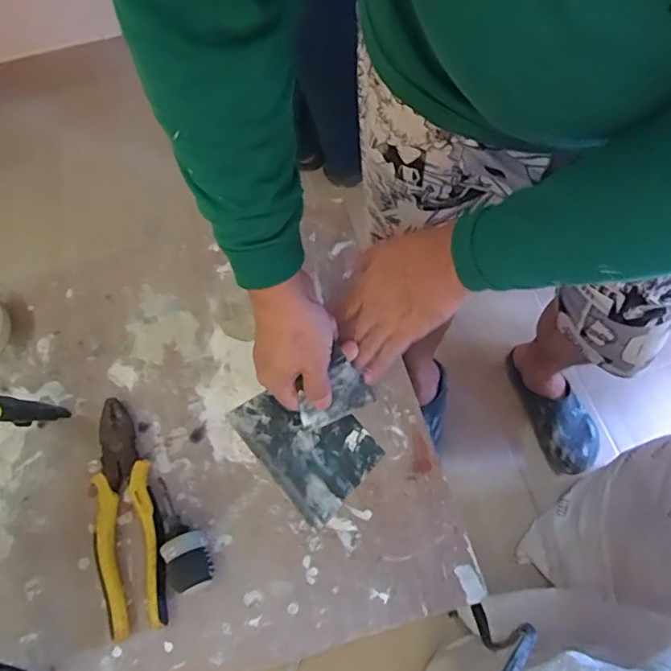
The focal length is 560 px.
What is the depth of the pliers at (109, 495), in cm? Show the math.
Edge pixels: (114, 397), (123, 640)
Actual span across the line of sight ≈ 22.6 cm
Span in the image = √((123 − 114)² + (640 − 397)²) = 243 px
Distance = focal length × actual span ÷ span in the image = 560 × 22.6 ÷ 243 = 52.1 cm
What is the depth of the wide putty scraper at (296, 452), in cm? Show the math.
Edge pixels: (241, 404), (331, 519)
Actual span across the line of sight ≈ 14.4 cm
Span in the image = √((331 − 241)² + (519 − 404)²) = 146 px
Distance = focal length × actual span ÷ span in the image = 560 × 14.4 ÷ 146 = 55.2 cm
